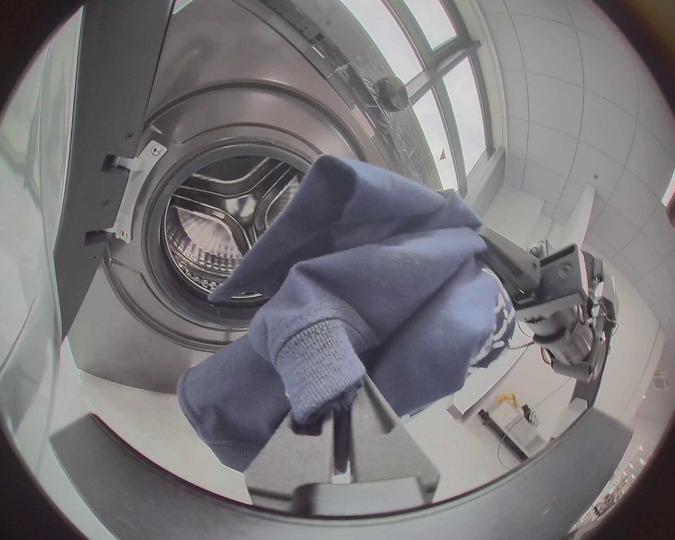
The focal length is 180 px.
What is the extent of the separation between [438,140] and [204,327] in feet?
6.50

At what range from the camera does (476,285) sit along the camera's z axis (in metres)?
0.09

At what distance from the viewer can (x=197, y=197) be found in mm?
385

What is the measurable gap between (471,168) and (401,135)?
8.100 feet

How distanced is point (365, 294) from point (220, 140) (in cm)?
23.1

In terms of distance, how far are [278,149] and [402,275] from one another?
0.22 meters

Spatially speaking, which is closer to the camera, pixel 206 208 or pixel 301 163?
pixel 301 163

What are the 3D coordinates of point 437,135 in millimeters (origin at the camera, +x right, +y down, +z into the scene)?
(873, -1167, 1254)

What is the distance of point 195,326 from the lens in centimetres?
26.4

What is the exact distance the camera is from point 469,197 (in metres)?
1.77

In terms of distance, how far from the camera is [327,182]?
2.70 inches

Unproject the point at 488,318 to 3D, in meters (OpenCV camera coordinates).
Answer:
(0.077, 0.026, 0.075)

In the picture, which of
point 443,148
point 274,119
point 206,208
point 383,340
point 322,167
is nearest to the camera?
point 322,167

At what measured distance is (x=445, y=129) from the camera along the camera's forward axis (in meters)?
1.23

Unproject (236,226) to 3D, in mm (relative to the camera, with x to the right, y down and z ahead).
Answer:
(-292, -121, 475)

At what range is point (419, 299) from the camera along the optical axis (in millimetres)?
86

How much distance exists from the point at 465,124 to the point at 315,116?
2194 millimetres

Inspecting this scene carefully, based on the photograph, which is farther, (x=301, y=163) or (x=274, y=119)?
(x=301, y=163)

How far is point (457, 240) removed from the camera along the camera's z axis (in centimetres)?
9.9

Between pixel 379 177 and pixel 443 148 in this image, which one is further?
pixel 443 148

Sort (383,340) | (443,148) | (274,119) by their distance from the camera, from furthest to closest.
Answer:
1. (443,148)
2. (274,119)
3. (383,340)

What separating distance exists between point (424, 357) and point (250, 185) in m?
0.52

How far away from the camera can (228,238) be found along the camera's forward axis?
48.9 centimetres
